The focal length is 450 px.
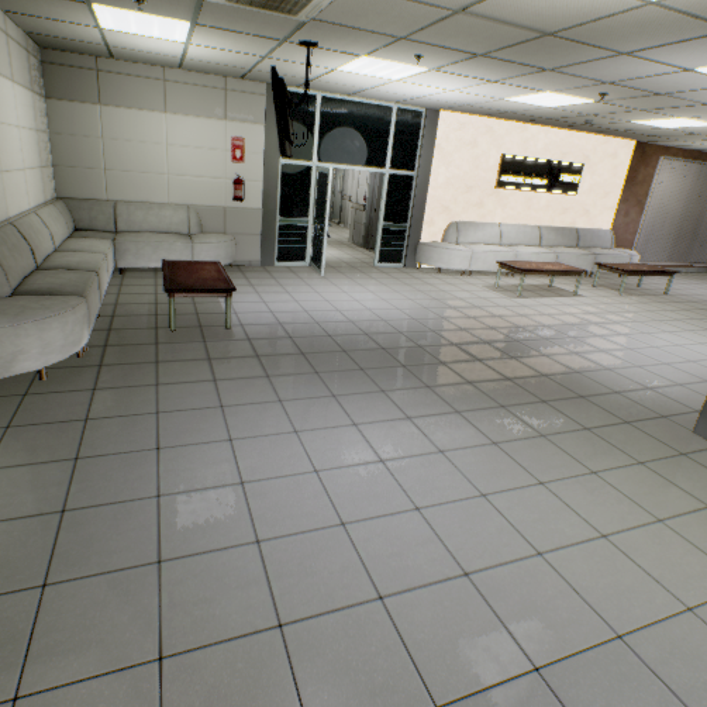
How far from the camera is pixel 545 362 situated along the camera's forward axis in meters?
5.51

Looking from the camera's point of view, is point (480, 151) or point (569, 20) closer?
point (569, 20)

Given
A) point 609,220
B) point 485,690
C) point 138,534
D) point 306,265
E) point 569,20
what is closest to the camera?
point 485,690

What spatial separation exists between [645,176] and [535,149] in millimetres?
3827

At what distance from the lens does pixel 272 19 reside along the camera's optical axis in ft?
13.9

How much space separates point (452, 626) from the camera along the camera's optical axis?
7.17ft

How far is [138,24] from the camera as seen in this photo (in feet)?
15.7

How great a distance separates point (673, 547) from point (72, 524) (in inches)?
136

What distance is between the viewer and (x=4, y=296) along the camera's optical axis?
12.6 ft

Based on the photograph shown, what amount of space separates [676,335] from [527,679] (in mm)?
6909

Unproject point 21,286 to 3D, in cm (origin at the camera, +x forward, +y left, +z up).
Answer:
(417, 321, 65)

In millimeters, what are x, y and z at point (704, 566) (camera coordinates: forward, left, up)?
(2735, -1988, -1201)

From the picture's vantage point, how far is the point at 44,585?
2097mm

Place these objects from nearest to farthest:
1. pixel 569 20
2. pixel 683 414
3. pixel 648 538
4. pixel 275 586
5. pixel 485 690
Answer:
pixel 485 690 → pixel 275 586 → pixel 648 538 → pixel 569 20 → pixel 683 414

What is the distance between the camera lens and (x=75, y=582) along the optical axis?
213cm

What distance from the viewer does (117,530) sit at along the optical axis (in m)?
2.44

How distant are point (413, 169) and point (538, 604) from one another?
28.9ft

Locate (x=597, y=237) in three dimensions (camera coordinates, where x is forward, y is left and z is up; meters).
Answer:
(11.82, -6.29, 3.04)

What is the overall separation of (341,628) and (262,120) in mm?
8174

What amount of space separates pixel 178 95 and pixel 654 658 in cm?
882

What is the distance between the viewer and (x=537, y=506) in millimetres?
3049

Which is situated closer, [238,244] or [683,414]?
[683,414]

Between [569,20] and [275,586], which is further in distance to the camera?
[569,20]
